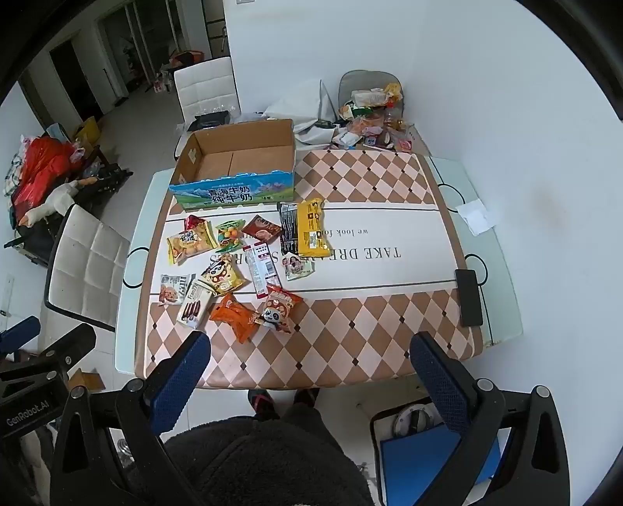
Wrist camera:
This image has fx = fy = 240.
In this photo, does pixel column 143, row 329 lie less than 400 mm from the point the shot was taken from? no
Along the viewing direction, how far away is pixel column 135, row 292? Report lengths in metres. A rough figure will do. Pixel column 135, row 292 sits about 0.56 m away.
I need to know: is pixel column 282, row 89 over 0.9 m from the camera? yes
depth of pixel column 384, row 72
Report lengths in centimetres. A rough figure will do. Somewhere near 101 cm.
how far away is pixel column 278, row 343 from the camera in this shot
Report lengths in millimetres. The depth is 531 mm.
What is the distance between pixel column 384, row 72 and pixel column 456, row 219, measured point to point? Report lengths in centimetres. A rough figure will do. Just about 101 cm.
